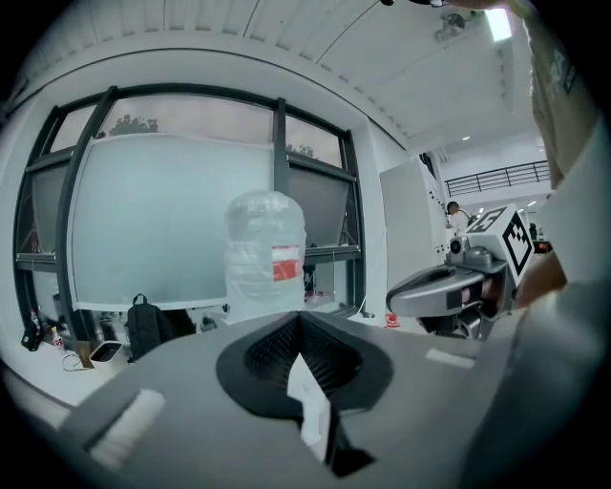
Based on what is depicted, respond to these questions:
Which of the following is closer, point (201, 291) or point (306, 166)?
point (201, 291)

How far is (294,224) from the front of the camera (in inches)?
17.36

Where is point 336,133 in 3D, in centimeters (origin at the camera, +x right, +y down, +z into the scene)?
(41.3, -134.5, 151.0)

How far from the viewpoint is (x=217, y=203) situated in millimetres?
879

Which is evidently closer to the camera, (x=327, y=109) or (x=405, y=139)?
(x=327, y=109)

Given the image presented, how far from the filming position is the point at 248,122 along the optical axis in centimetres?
98.8

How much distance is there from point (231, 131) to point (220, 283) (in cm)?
116.9

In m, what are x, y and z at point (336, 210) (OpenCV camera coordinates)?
(0.347, -0.326, 1.454)

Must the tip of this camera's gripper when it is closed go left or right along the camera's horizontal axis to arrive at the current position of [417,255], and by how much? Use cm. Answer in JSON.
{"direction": "right", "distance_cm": 93.9}

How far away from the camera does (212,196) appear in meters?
0.862

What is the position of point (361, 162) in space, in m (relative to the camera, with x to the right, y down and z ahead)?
(0.662, -0.901, 1.454)

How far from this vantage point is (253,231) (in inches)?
14.56

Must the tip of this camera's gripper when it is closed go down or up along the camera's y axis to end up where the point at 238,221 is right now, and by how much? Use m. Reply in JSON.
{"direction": "up", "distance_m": 0.111}

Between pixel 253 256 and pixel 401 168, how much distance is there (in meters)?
1.435

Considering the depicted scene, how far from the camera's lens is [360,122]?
4.525 feet

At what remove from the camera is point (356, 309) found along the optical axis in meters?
1.492

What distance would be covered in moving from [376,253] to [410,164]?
2.920 ft

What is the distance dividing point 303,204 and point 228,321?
1.042 m

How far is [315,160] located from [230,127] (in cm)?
78.7

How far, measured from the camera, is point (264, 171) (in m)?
1.056

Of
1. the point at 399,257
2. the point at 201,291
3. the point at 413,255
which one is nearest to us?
the point at 201,291

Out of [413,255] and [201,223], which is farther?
[413,255]

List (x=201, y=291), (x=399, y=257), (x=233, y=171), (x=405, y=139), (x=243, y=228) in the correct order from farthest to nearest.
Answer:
(x=405, y=139), (x=399, y=257), (x=233, y=171), (x=201, y=291), (x=243, y=228)

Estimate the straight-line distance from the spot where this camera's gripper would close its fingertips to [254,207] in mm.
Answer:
330

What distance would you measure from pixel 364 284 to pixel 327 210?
0.873 m

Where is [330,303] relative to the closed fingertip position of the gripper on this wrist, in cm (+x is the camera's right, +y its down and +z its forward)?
(32.8, 69.2, 154.1)

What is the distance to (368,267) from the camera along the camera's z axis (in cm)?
143.5
